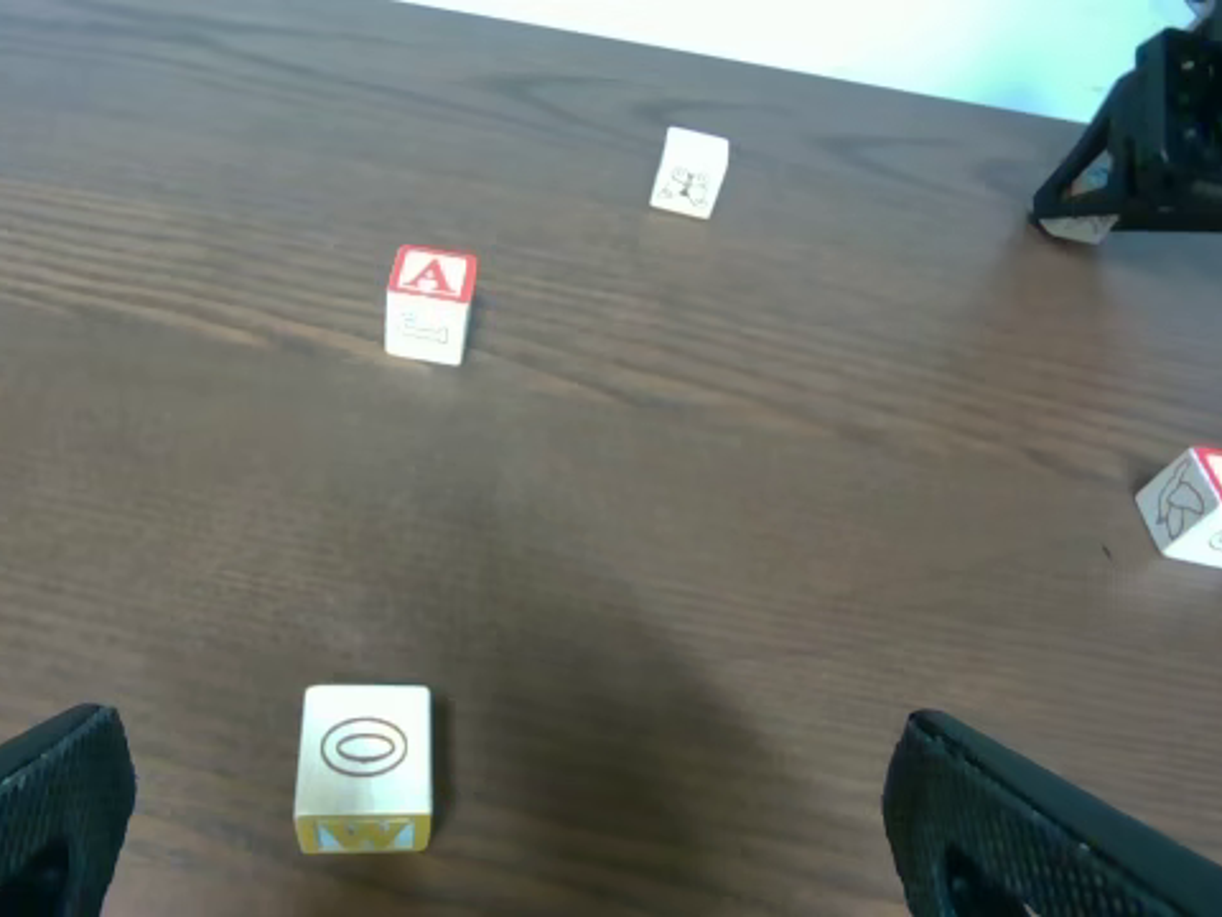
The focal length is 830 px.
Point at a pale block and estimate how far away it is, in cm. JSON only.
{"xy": [431, 278], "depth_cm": 29.7}
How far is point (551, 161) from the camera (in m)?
0.427
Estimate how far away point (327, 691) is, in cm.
19.4
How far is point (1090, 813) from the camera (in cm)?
6.9
